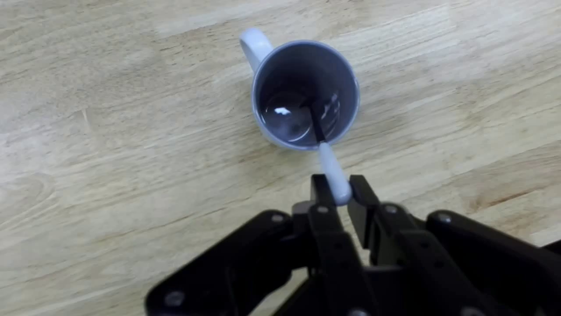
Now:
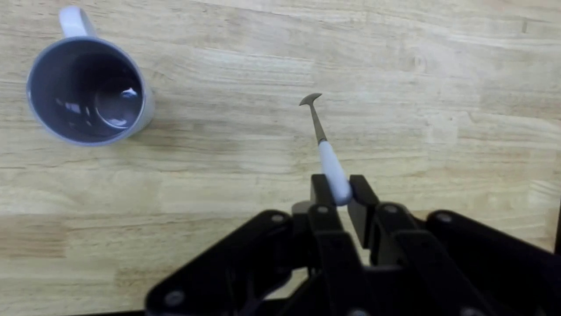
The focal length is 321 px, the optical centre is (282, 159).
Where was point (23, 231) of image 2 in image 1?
hidden
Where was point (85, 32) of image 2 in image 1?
[271, 46]
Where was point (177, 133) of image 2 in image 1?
hidden
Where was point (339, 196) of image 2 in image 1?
on the gripper
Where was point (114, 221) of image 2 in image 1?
hidden
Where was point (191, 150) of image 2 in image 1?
[361, 139]
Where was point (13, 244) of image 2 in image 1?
hidden
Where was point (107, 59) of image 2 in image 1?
[283, 71]
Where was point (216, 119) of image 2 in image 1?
[374, 100]
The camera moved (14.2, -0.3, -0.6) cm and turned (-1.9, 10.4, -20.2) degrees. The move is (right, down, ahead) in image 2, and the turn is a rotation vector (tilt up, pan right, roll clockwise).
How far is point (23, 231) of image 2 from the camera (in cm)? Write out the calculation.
In image 1: hidden, so can't triangulate
Depth ≈ 36.0 cm
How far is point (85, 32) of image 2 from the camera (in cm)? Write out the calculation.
In image 1: (271, 46)
Lens distortion: small
With the camera's turn undone = (271, 46) rotated by (1.9, -10.4, 20.2) degrees = (255, 26)
Disparity in x = 255 − 85 = 170 px
Pixels from centre = 255 − 282 = -27 px
Depth = (focal length × move right − pixels from centre × move ahead) ÷ disparity = (321 × 14.2 − (-27) × (-0.6)) ÷ 170 = (4558.2 − 16.2) ÷ 170 = 4542 ÷ 170 = 26.7 cm
